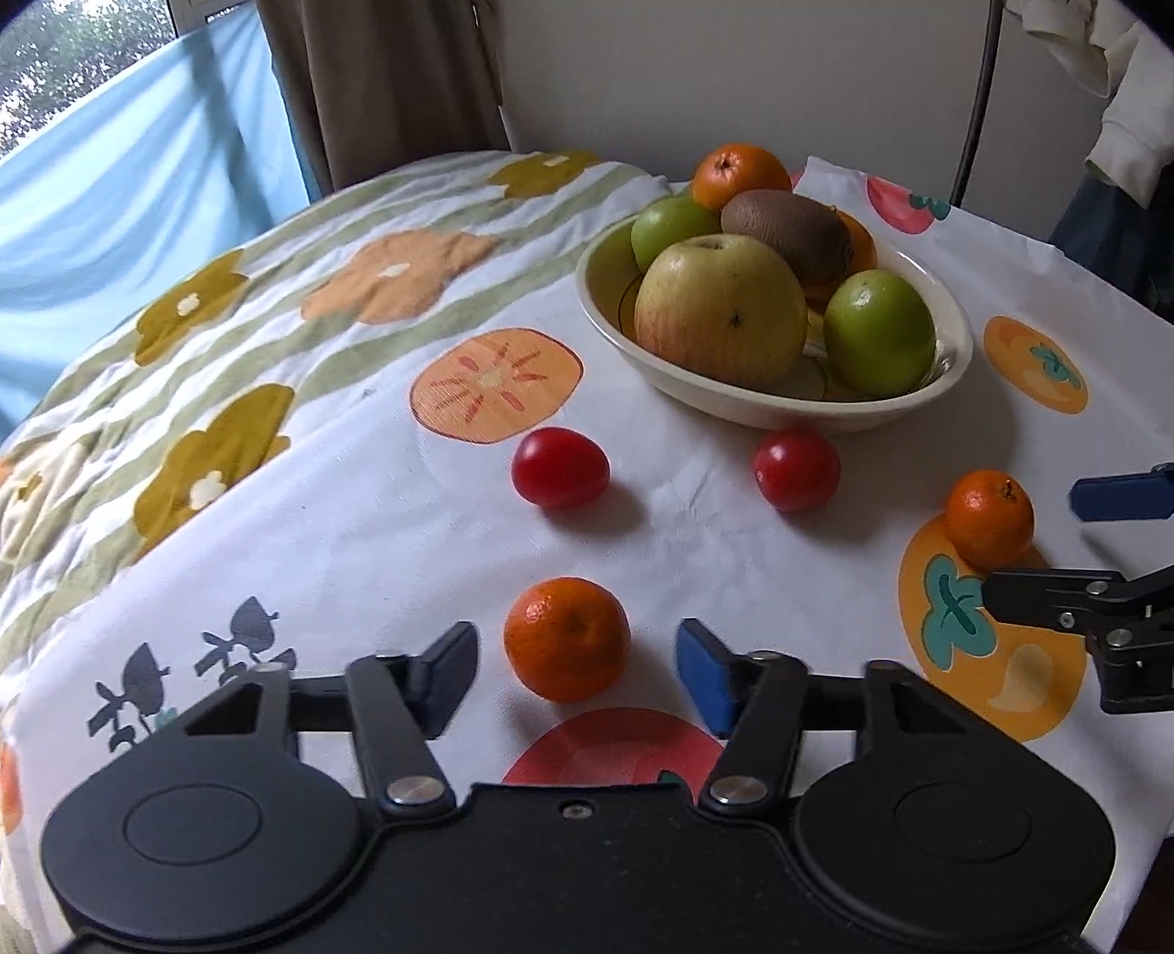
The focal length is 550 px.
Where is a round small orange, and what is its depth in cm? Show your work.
Location: (567, 637)
Endpoints: (543, 581), (592, 697)
Size in the image = sqrt((592 - 543)^2 + (697 - 581)^2) = 126 px
Real size: about 3.7 cm
Distance from the camera = focal length * real size / size in the image = 550 * 3.7 / 126 = 16.2 cm
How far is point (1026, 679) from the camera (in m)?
0.141
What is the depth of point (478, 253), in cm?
72.3
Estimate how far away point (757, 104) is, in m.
0.728
